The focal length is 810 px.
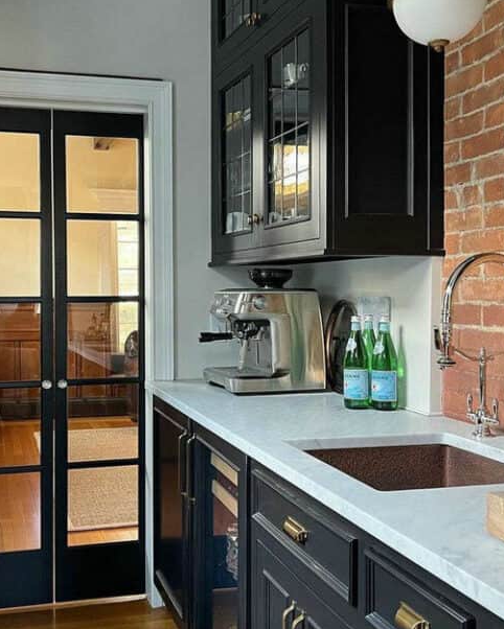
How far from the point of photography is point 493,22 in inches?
88.3

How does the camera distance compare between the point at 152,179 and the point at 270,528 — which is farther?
the point at 152,179

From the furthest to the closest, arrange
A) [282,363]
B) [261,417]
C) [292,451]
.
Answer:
[282,363] → [261,417] → [292,451]

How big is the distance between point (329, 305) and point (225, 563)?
3.81 feet

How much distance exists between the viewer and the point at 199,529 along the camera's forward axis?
8.87ft

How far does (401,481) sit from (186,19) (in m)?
2.33

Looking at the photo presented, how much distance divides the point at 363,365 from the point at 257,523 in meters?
0.84

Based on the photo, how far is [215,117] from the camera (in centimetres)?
347

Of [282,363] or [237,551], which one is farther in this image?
[282,363]

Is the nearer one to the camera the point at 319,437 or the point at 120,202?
the point at 319,437

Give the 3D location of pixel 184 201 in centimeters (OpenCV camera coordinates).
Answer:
(-29, -49, 349)

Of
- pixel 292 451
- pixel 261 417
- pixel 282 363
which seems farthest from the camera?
pixel 282 363

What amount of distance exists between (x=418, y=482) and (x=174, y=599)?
142cm

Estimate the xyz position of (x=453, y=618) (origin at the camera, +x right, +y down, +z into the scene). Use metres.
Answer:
(0.29, 0.45, 1.21)

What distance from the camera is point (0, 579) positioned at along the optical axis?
333 cm

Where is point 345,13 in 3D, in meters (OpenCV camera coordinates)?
(0.27, -0.89, 2.41)

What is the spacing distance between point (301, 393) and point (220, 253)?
0.75 m

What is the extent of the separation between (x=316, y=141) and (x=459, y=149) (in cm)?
42

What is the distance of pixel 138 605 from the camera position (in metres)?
3.46

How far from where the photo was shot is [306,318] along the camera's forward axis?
305 centimetres

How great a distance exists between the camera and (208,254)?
11.6 ft

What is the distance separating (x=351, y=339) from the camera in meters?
2.76

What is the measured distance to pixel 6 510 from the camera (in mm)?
3358
